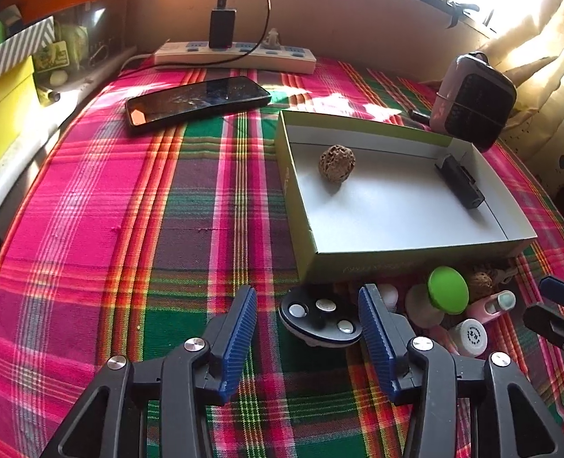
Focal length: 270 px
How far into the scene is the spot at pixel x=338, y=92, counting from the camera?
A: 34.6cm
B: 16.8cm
A
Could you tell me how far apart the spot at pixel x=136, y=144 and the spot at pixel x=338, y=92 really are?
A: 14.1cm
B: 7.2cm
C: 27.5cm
C
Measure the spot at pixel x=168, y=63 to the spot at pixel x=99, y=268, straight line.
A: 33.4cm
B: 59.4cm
A
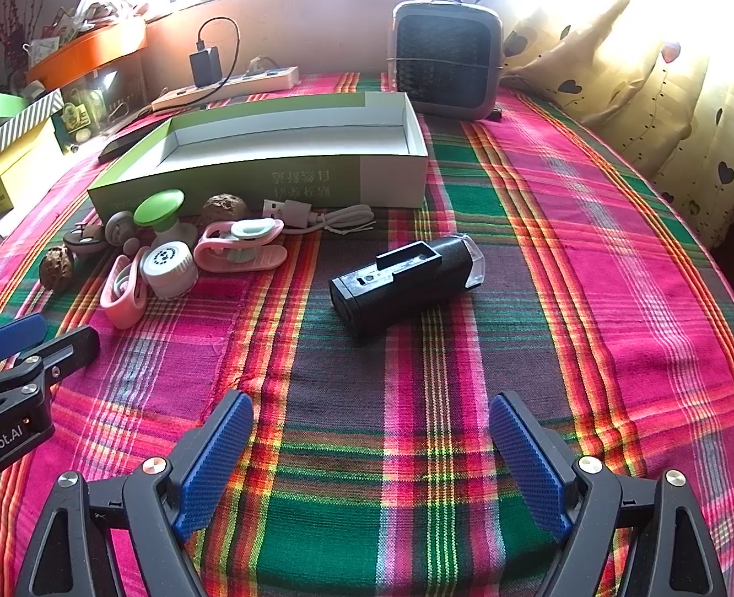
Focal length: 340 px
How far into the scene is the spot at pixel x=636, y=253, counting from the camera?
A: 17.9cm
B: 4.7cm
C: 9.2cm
A
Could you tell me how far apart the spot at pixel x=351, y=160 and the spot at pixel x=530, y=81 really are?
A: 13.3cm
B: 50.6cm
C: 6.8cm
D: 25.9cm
B
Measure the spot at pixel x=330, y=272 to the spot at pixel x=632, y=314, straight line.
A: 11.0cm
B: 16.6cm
B
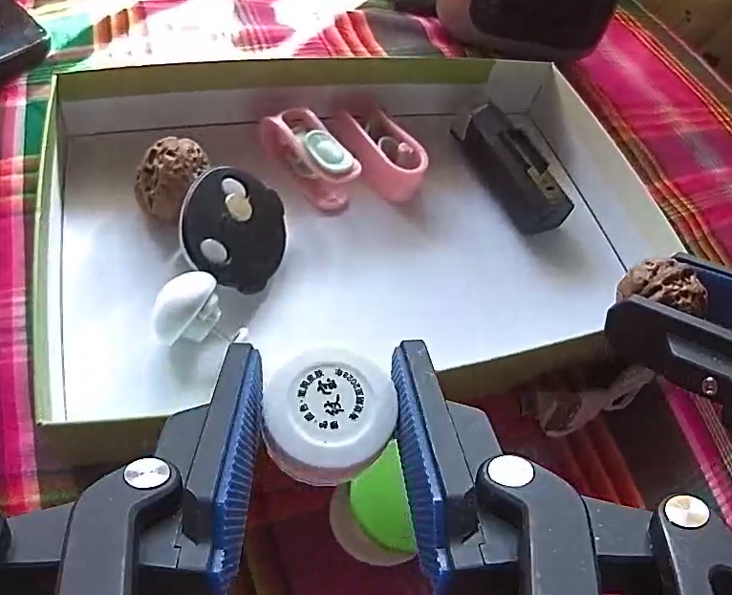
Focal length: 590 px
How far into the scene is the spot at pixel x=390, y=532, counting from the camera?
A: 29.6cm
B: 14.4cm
B
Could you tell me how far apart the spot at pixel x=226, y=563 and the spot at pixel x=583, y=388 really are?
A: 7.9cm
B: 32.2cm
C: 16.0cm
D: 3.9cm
C
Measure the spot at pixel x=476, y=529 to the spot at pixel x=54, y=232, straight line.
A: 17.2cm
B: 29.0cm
A
